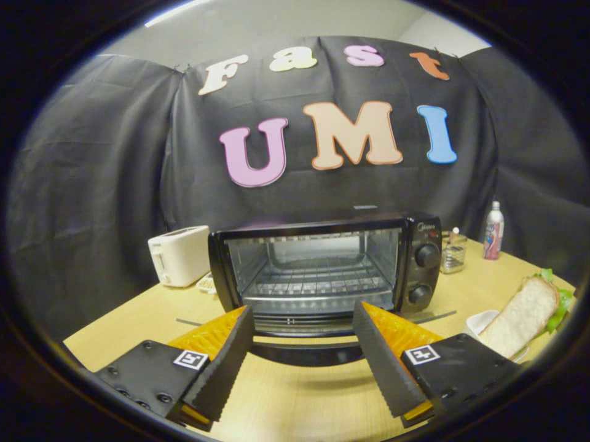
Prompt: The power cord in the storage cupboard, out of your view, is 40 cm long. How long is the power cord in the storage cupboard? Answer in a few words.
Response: 40 cm

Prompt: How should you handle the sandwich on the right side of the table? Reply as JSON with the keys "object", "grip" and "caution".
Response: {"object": "sandwich", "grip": "light, even pressure on both sides", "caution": "avoid squashing the bread or letting the filling fall out"}

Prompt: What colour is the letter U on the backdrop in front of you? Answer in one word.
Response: Pink

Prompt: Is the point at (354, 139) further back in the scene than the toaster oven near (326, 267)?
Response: Yes

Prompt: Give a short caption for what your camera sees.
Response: Gripper facing kitchen appliances on a table

